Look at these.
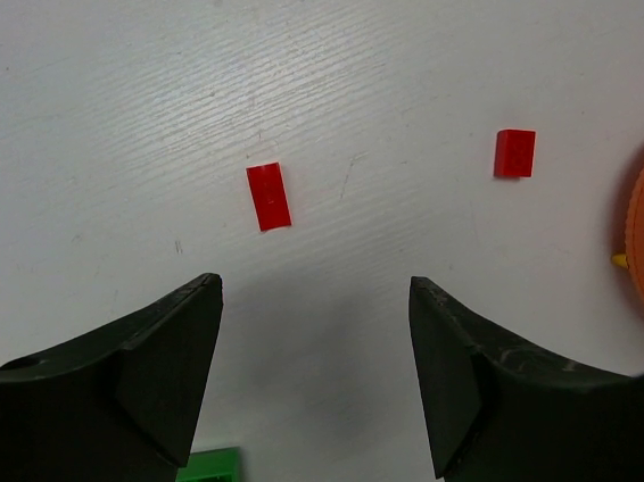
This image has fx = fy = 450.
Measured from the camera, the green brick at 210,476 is 8.7 inches away.
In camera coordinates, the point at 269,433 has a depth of 9.6 inches.
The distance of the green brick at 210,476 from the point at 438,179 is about 7.5 inches.
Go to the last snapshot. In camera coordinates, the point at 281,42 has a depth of 8.6 inches.
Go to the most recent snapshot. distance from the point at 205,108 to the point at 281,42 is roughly 2.0 inches
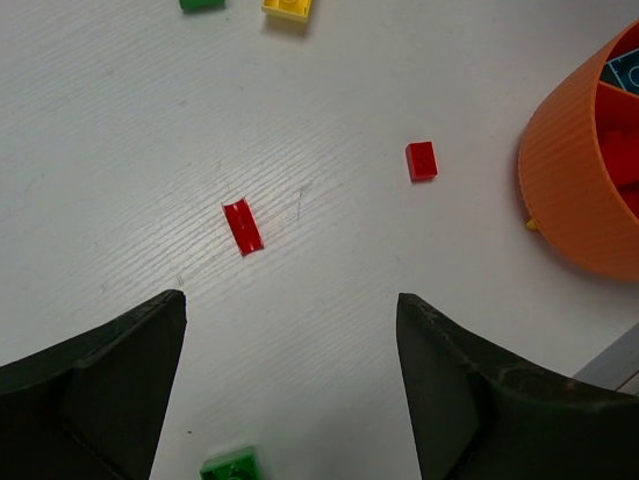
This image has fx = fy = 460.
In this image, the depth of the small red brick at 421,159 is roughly 12.3 inches.
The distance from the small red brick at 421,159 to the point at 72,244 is 9.3 inches.
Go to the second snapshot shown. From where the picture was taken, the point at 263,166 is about 12.2 inches away.
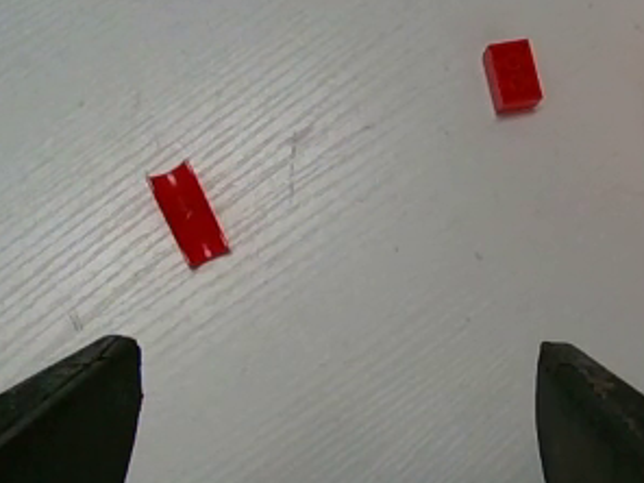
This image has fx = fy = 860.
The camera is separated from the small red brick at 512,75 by 12.4 inches.
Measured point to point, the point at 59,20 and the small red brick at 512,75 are 6.5 inches apart.
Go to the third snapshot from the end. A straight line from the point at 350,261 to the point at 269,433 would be 4.1 inches long.
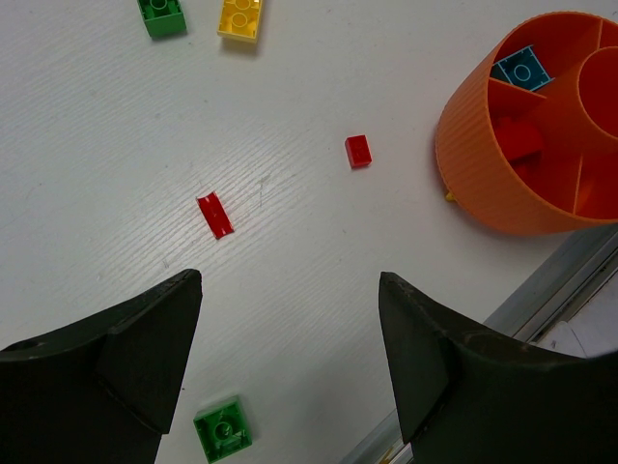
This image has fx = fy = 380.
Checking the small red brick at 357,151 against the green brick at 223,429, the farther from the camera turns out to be the small red brick.
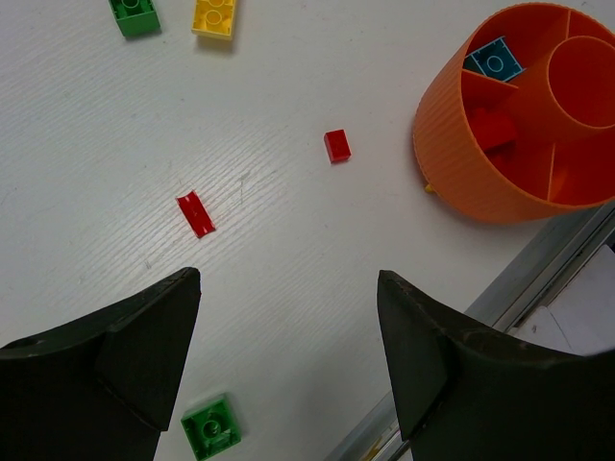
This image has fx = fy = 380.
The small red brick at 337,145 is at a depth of 12.5 inches.
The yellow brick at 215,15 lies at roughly 12.0 inches from the camera.
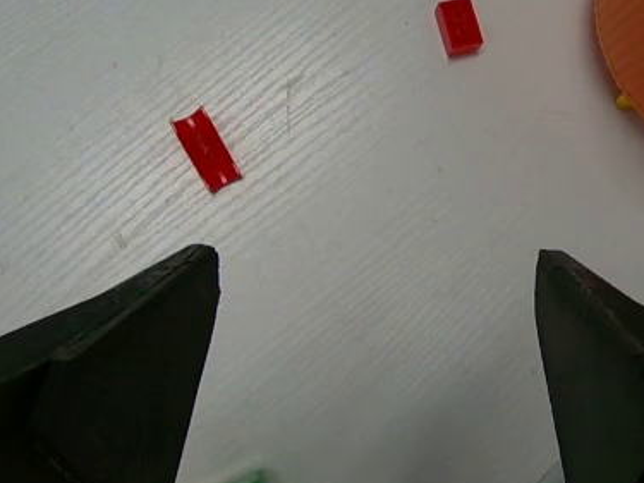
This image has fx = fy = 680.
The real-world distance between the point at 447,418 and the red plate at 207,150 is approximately 6.2 inches.
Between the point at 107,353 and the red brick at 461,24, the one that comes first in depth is the point at 107,353.
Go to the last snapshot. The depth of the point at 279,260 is 11.9 inches.
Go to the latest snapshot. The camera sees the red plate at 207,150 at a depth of 11.6 inches.
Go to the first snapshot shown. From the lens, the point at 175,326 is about 4.3 inches away.
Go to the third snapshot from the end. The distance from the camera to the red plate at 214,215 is 11.5 inches.
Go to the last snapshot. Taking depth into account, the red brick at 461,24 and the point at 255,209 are 5.0 inches apart.
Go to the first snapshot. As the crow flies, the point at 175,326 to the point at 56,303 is 6.0 inches.
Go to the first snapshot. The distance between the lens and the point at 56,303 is 8.8 inches.
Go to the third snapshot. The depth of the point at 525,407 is 11.9 inches.
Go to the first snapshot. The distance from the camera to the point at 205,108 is 8.6 inches.
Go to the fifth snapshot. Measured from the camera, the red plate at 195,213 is 11.4 inches away.
